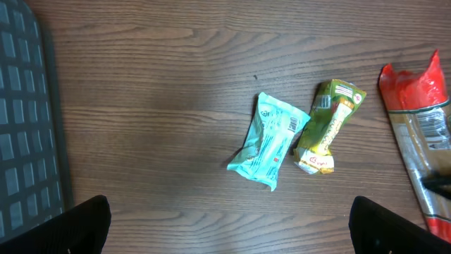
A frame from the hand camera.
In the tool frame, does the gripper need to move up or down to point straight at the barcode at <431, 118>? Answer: Go down.
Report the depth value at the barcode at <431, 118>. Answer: Somewhere near 0.312 m.
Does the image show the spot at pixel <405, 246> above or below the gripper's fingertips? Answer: In the image, the spot at pixel <405, 246> is below the gripper's fingertips.
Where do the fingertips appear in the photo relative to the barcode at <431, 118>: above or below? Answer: The fingertips appear below the barcode at <431, 118> in the photo.
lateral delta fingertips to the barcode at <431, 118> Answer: Should be 0.283 m right.
